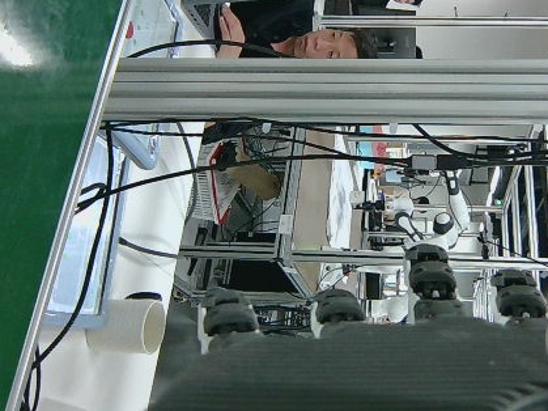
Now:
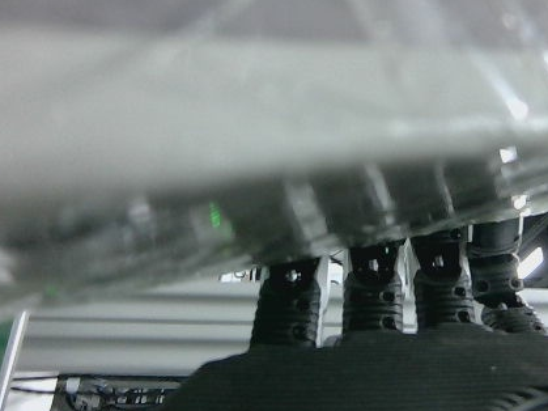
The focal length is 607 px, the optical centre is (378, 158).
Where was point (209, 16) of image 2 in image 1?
out of view
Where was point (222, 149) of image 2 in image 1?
out of view
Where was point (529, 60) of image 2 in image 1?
out of view
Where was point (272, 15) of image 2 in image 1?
out of view
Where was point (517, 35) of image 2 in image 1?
out of view
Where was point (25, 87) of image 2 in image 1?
out of view
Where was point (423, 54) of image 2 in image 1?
out of view
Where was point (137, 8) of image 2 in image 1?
out of view
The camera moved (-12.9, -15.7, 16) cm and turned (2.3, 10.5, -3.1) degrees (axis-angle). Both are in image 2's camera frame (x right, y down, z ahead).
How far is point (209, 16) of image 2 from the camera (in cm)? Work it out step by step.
Same point in image 1: out of view, so can't triangulate
Depth by eye: about 12.7 cm
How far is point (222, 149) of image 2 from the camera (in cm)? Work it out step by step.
Same point in image 1: out of view, so can't triangulate
Depth by eye: about 11.6 cm
